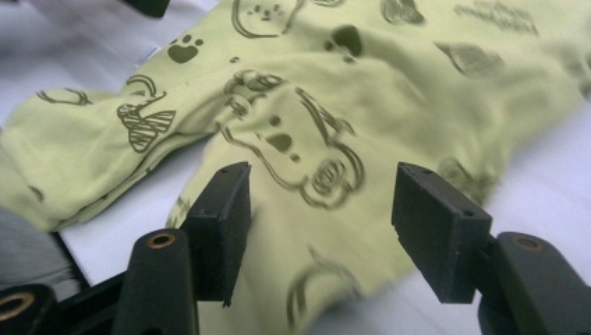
The Euclidean distance from the surface at column 91, row 186 to the surface at column 134, row 224 measures 0.034 m.
In this image, the depth of the surface at column 75, row 221 is roughly 0.186 m.
From where the picture was taken, the surface at column 91, row 186 is about 0.181 m away.
The direct distance between the surface at column 298, row 172 and the surface at column 269, row 55 works out to 0.105 m.
From where the picture was taken, the surface at column 298, row 172 is about 0.168 m away.
Of the surface at column 134, row 224 and the surface at column 476, row 277, nearest the camera position is the surface at column 476, row 277.
